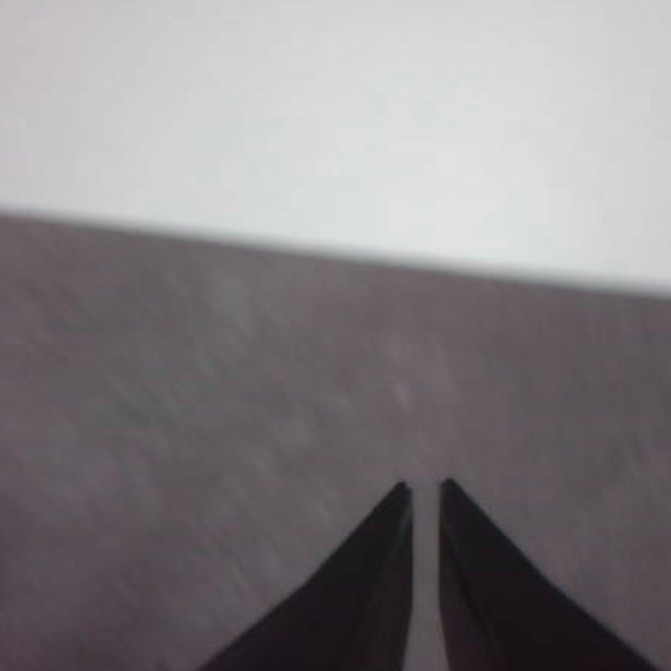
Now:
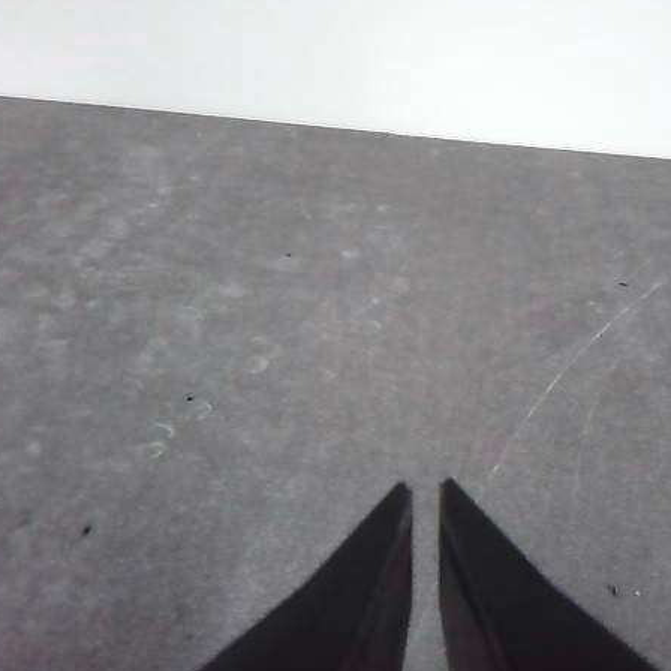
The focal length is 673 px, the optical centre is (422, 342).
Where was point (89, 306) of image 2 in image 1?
[184, 455]
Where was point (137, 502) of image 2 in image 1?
hidden
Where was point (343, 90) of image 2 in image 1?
[412, 230]
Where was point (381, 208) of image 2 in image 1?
[441, 353]
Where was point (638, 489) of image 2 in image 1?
out of view
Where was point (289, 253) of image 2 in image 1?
[358, 402]
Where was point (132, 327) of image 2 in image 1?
[221, 479]
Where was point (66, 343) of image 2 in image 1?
[165, 494]
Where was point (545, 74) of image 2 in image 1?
[599, 224]
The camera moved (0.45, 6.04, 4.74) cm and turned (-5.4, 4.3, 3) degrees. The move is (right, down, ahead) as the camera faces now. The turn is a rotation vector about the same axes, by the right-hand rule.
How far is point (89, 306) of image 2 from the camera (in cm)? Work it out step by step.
In image 1: (184, 455)
Lens distortion: small
Corrected for the turn = (184, 455) rotated by (5.4, -4.3, -3) degrees = (134, 407)
Parallax in y = 407 - 306 = 101 px
Pixels from centre = 407 - 342 = 65 px
Depth = (focal length * move down - pixels from centre * move ahead) / parallax = (673 * 6.04 - 65 * 4.74) / 101 = (4064.92 - 308.1) / 101 = 3756.82 / 101 = 37.2 cm
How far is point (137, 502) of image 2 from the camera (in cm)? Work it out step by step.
In image 1: hidden, so can't triangulate
Estimated depth: about 26.4 cm
